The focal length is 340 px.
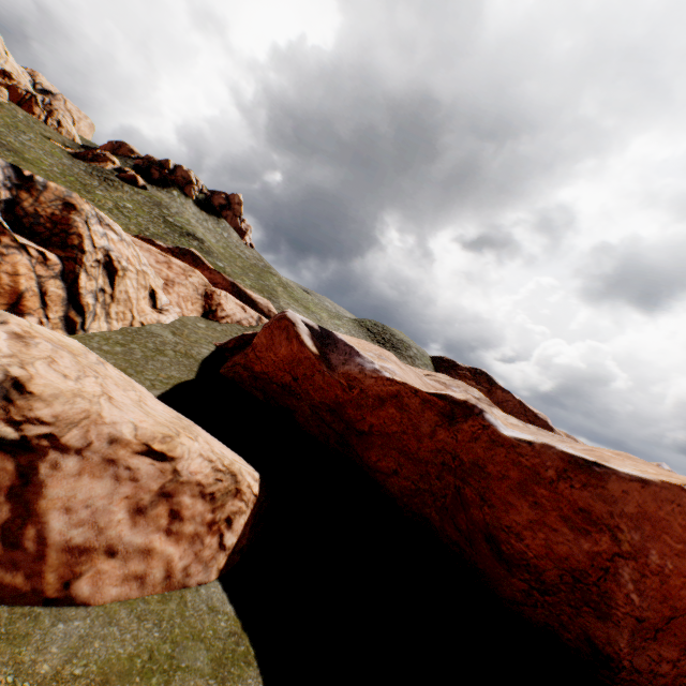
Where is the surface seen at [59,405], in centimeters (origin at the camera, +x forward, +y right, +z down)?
(883, -730, 161)

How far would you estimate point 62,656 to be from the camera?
21.9ft

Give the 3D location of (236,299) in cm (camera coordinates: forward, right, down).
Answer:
(3312, -1030, -419)

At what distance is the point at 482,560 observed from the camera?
14.5 metres

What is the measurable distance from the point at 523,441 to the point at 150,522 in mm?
12481

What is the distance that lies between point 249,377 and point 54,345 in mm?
10466

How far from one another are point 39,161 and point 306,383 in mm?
46787

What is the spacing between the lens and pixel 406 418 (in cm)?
1570

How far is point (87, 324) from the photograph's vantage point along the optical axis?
58.1 ft

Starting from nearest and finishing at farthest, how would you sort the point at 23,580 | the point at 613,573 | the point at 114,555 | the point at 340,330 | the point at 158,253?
the point at 23,580, the point at 114,555, the point at 613,573, the point at 158,253, the point at 340,330

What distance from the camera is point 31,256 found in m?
15.5

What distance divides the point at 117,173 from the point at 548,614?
70.9 meters

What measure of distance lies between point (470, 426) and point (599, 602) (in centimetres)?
710

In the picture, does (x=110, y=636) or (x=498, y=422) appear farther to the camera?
(x=498, y=422)

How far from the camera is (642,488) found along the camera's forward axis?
11.3 meters

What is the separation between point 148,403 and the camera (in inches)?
473

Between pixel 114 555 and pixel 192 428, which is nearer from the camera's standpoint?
pixel 114 555

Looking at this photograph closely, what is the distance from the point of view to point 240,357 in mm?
21469

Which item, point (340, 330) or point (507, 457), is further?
point (340, 330)

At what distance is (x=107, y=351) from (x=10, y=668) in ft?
44.3

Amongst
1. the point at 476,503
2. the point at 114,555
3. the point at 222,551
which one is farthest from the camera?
the point at 476,503

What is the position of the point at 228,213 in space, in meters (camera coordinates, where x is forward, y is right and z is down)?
(71.31, -23.73, -26.85)

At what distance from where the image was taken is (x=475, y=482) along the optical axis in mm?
14148
